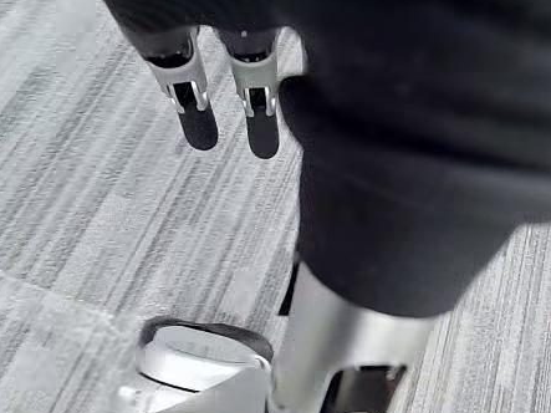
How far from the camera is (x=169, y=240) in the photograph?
1.914 feet

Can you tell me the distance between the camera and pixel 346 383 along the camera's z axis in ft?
0.219

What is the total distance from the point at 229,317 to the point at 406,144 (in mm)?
569

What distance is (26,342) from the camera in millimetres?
503

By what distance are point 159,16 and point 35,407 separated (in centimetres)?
57.6

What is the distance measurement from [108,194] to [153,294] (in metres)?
0.159

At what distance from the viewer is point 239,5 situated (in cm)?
6.2

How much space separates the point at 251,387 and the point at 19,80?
59.0cm

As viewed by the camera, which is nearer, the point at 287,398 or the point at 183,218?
the point at 287,398

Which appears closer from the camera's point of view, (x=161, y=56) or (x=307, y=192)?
(x=307, y=192)

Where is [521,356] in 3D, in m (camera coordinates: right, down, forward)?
(0.517, 0.314, 0.744)

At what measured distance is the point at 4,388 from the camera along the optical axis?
1.588ft

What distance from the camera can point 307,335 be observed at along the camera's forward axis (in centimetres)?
6.7

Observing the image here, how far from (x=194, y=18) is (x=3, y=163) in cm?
59.5

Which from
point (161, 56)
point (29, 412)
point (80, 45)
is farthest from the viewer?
point (80, 45)

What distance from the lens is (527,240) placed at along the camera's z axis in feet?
2.687

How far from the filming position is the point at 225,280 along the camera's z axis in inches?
23.37

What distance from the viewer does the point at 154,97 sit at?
63.2cm

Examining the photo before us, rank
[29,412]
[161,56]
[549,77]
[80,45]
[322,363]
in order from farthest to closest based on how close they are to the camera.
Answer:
[80,45] → [29,412] → [161,56] → [322,363] → [549,77]

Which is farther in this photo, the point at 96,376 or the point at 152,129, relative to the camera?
the point at 152,129

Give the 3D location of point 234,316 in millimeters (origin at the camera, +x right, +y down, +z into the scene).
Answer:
(-62, 170, 584)

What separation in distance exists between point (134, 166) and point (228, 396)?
477mm

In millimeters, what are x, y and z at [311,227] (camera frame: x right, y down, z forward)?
(6, 3, 62)
